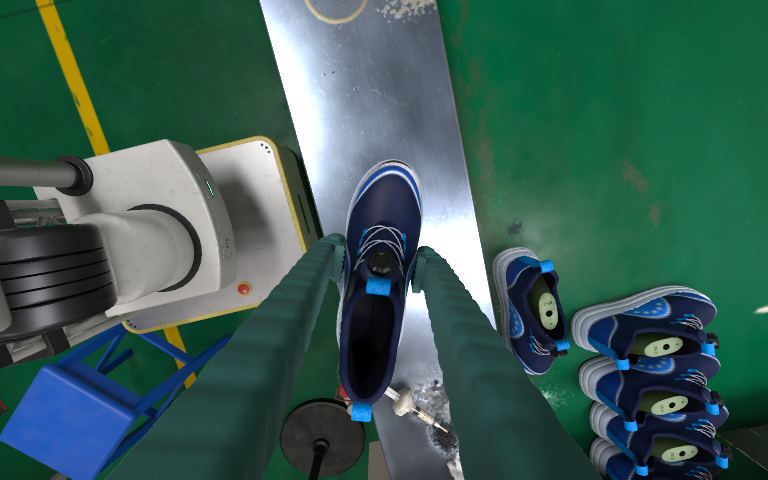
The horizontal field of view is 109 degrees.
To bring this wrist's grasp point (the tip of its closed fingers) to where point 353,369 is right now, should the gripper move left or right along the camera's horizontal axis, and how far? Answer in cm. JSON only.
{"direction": "left", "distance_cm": 2.4}

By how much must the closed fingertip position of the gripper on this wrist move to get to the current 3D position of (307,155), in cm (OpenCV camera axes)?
(-10.0, -14.0, 7.5)

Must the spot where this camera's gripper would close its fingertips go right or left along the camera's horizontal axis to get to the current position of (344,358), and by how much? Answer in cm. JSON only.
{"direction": "left", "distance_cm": 3.0}

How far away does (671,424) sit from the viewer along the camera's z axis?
1.393 feet

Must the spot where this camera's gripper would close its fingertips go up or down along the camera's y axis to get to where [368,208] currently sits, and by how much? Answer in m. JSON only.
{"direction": "up", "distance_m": 0.054}

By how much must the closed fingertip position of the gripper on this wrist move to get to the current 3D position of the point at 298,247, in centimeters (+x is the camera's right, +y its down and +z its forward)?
(-26.6, 0.0, 56.9)

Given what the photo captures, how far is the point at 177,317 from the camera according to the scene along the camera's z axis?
2.953 ft

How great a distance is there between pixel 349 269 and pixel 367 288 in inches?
2.44

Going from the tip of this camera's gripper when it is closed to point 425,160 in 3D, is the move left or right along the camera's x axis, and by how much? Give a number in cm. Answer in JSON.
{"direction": "right", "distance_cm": 6.3}

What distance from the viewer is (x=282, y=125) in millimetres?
1080

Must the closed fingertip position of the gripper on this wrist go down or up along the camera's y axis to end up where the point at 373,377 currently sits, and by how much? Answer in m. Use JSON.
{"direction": "down", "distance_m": 0.108}

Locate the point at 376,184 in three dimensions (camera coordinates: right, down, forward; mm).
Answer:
(-7, -53, 261)

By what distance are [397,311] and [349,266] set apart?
2.55 inches

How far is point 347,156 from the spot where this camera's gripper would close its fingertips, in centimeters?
16.5

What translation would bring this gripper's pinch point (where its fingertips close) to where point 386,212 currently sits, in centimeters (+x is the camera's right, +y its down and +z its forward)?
(0.8, -5.0, -4.8)

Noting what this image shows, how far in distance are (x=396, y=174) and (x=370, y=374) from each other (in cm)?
19.7

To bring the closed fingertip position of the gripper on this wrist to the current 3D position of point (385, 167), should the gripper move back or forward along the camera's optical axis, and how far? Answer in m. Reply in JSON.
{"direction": "back", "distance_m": 0.033}

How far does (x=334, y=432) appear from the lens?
123.9 centimetres

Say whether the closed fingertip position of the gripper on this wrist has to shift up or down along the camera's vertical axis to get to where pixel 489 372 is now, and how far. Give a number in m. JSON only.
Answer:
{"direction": "down", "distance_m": 0.022}

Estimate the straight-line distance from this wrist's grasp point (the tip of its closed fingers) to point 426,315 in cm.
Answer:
16.1
